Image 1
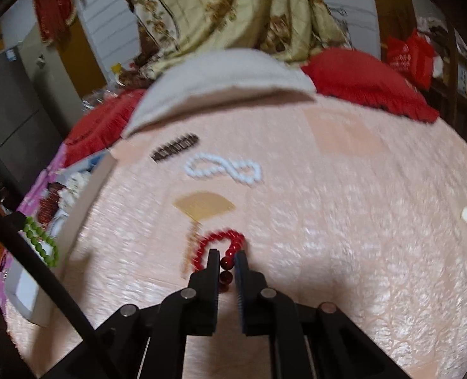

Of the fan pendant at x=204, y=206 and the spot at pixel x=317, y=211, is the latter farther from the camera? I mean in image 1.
no
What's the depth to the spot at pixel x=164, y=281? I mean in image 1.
That's 15.4 cm.
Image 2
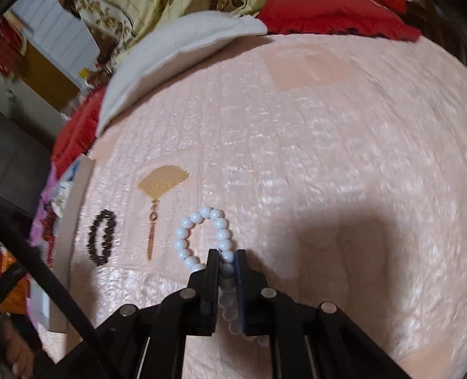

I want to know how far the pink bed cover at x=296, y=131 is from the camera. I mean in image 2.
The pink bed cover at x=296, y=131 sits about 15.6 cm away.
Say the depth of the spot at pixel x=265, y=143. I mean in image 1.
Its depth is about 26.7 cm.
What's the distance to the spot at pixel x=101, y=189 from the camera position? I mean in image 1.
The depth is 28.4 cm.
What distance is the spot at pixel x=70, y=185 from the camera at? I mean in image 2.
Maybe 27.9 cm.
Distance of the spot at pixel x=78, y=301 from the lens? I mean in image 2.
16.4 cm or so.
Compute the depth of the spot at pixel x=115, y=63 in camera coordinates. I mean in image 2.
It's roughly 63.9 cm from the lens.
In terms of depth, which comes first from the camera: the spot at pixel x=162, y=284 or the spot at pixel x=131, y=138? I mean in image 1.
the spot at pixel x=162, y=284
